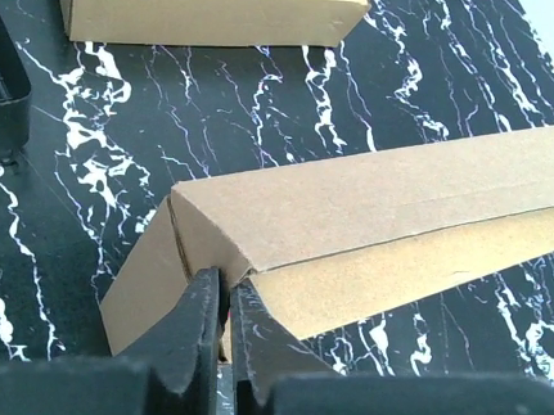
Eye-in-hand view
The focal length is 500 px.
point [548, 347]-to-point [456, 68] depth gap (m) = 0.106
distance from point [202, 300] to point [548, 347] (m) = 0.468
point [202, 300] depth (m) = 0.110
